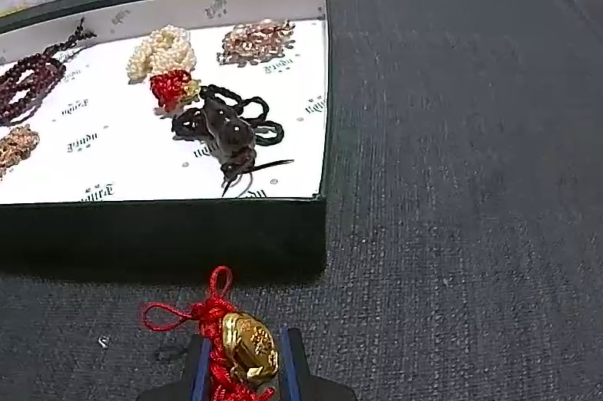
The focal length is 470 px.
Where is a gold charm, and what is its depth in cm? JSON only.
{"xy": [250, 346], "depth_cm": 12.0}
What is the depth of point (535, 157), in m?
0.186
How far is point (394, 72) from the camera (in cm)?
24.6
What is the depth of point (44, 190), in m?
0.221
